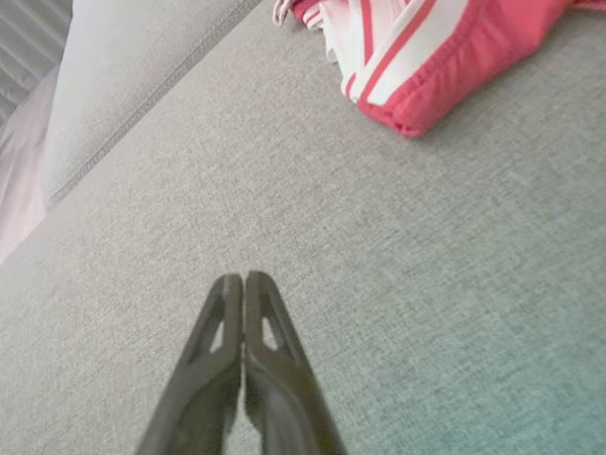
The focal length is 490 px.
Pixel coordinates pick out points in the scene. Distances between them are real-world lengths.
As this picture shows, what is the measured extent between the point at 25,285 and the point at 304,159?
0.780 feet

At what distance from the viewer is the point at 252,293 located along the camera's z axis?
9.4 cm

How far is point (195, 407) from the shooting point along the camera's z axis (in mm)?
69

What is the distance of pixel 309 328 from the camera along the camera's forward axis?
0.540 feet

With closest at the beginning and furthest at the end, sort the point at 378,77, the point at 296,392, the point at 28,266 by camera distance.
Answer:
the point at 296,392 < the point at 378,77 < the point at 28,266

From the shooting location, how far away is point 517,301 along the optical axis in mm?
136

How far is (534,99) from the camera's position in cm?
16.7

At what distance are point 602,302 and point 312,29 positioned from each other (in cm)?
20.4

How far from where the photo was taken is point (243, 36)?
35.6cm

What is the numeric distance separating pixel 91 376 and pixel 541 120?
0.206m

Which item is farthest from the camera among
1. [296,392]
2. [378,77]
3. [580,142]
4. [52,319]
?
[52,319]

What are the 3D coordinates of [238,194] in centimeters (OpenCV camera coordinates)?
(-3.1, -1.5, 22.8)

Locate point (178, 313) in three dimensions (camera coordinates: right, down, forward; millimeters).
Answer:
(-54, 37, 204)

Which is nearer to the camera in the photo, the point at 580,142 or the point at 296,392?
the point at 296,392

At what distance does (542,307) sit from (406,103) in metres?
0.077

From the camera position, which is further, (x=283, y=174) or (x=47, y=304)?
(x=47, y=304)

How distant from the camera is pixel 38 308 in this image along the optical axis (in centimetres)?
28.5

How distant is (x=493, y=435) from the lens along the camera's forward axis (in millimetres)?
122

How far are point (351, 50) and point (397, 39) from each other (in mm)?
46

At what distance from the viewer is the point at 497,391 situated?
127 mm

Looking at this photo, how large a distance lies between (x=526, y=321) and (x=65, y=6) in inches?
147.28

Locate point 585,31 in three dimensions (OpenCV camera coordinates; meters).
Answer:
(0.090, -0.063, 0.170)

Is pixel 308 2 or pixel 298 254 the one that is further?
pixel 308 2
